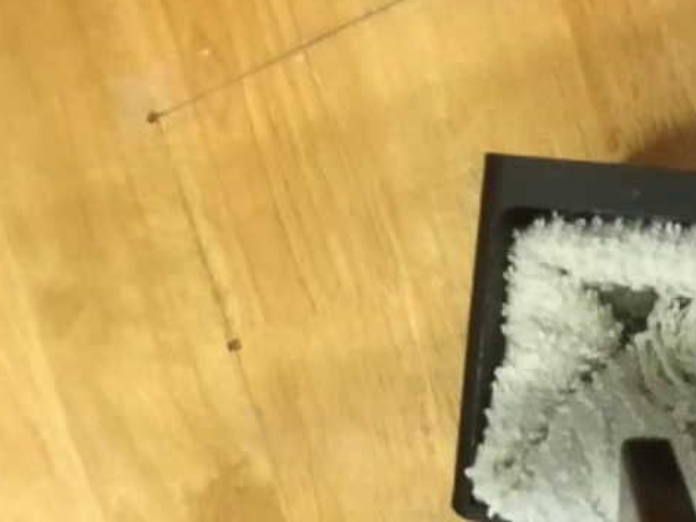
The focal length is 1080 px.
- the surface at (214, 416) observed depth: 40.6 cm
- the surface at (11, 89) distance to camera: 43.4 cm
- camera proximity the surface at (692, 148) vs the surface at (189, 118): The surface at (692, 148)
